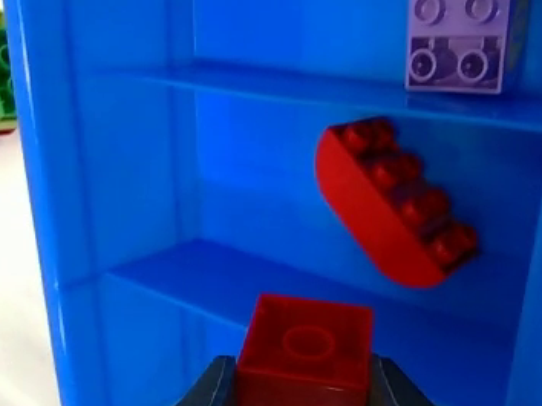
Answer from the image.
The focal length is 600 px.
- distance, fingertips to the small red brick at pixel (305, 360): 0.6 cm
